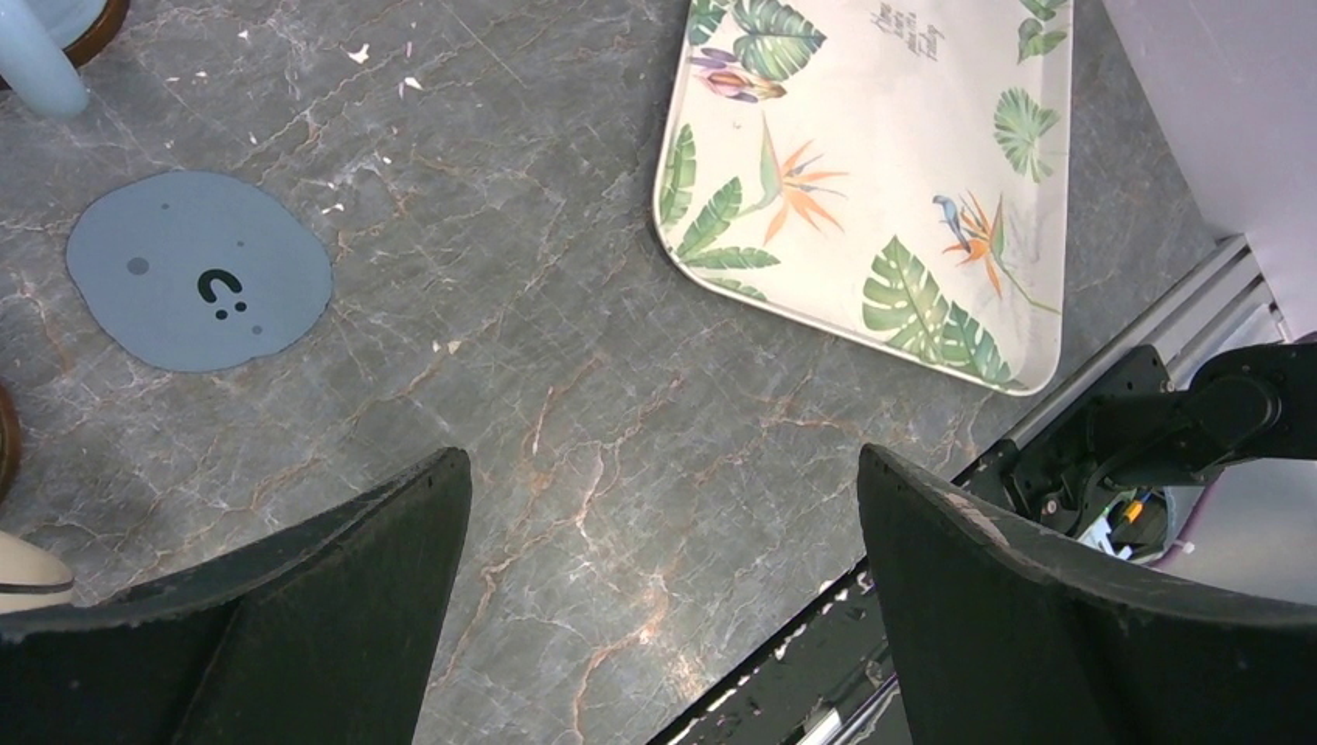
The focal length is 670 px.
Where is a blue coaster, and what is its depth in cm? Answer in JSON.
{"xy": [199, 267], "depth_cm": 26.9}
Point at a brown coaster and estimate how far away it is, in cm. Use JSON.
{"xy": [93, 39], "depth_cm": 26.2}
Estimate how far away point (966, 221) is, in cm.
45.2
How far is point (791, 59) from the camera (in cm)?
40.8
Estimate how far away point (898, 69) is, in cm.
44.4
